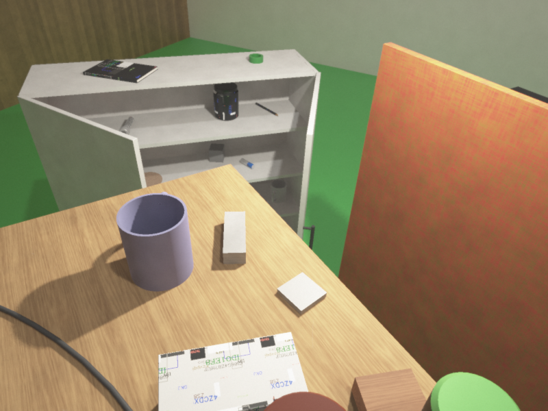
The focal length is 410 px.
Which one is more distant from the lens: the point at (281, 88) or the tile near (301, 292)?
the point at (281, 88)
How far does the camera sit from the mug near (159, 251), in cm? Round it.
Approximately 48cm.
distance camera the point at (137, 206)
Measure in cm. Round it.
52cm, roughly.
